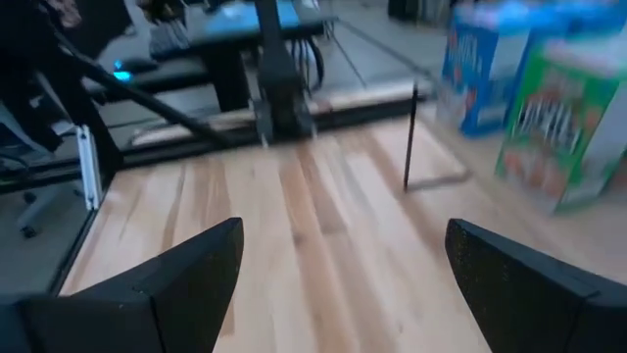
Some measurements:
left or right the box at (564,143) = right
